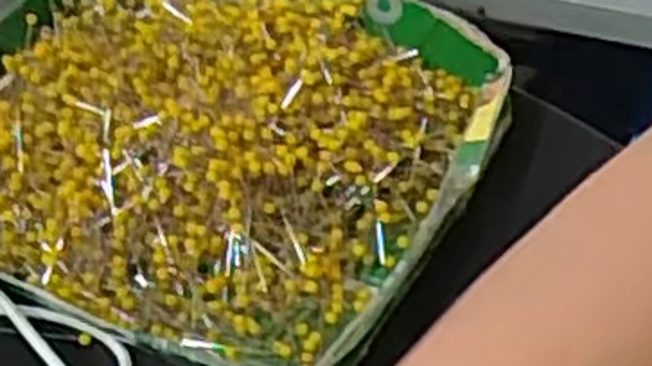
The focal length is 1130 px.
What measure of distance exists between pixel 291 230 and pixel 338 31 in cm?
10.8

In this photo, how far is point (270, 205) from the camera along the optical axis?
510 millimetres

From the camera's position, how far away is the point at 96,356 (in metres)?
0.502

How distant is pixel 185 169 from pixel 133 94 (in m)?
0.054

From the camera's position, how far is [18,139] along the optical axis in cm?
54.7

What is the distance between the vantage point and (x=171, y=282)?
0.506m

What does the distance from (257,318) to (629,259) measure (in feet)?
0.692

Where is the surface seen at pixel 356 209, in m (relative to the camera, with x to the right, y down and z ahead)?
(0.014, 0.012, 0.511)

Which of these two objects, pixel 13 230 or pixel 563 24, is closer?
pixel 13 230

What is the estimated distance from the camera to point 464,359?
328 mm

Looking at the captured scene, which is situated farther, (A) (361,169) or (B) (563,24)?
(B) (563,24)

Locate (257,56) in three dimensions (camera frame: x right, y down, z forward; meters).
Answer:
(-0.032, -0.060, 0.542)

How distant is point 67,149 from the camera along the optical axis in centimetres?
53.8

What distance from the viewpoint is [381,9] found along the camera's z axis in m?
0.563

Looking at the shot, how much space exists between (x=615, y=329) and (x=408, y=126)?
220 millimetres

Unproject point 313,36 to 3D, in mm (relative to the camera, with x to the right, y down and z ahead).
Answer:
(-6, -71, 555)

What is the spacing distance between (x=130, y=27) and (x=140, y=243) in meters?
0.133

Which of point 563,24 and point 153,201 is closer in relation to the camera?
point 153,201

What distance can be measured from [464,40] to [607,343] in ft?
0.812

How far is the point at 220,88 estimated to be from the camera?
52.9 centimetres

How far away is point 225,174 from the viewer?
0.506 meters
